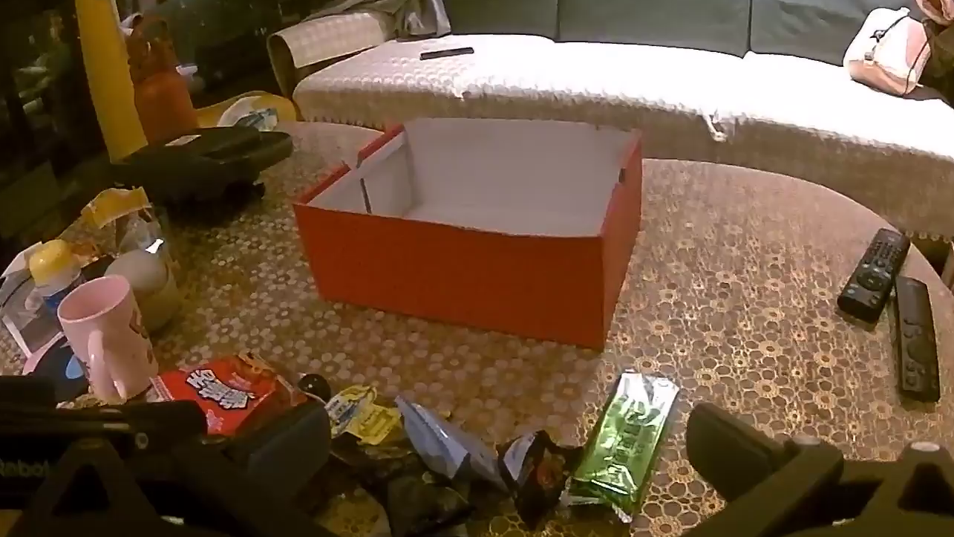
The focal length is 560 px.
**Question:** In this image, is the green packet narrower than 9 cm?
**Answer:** yes

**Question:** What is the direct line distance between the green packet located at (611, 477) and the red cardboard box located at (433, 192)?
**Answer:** about 42.6 cm

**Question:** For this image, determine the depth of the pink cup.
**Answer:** about 36.8 cm

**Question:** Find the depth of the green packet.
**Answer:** about 30.9 cm

